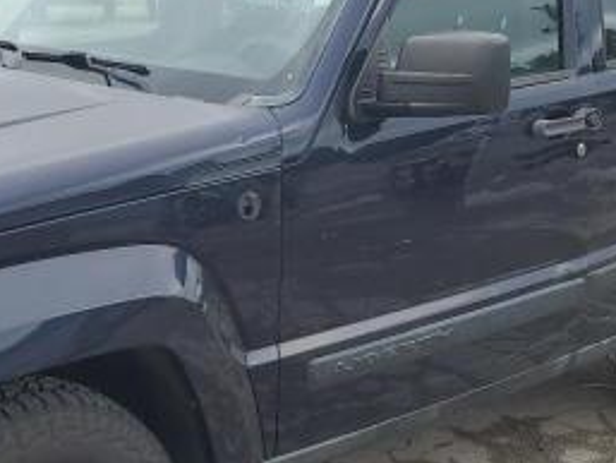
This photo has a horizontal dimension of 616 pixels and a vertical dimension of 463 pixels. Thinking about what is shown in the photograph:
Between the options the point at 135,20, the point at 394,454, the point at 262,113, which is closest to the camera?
the point at 262,113

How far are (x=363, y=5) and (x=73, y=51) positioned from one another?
2.74 ft

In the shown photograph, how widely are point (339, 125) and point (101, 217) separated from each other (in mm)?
678

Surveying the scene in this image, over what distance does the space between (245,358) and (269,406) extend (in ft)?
0.53

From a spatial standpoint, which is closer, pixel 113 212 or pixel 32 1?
pixel 113 212

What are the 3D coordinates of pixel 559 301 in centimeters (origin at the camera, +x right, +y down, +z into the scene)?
(70, 20, 358)

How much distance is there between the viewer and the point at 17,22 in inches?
144

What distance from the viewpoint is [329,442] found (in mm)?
3060

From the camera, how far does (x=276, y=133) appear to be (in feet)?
9.13

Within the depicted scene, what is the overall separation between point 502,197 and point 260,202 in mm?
837

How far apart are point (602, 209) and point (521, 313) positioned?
45 centimetres

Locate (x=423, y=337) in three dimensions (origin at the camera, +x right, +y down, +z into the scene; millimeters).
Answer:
(286, 266, 3179)

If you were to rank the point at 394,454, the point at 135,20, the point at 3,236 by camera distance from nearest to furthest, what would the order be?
the point at 3,236
the point at 135,20
the point at 394,454

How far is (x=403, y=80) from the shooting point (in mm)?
2878

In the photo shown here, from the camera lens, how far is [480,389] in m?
3.46

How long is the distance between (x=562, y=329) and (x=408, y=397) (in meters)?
0.65

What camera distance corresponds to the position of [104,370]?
264 centimetres

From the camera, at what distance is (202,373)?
2.62 meters

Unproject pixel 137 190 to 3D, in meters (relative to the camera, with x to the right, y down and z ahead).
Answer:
(-0.35, -0.08, 2.53)

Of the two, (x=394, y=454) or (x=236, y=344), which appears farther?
(x=394, y=454)

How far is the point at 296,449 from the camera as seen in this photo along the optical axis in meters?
2.98

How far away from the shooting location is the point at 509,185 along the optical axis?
3.33 meters

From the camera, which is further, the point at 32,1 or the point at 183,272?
the point at 32,1
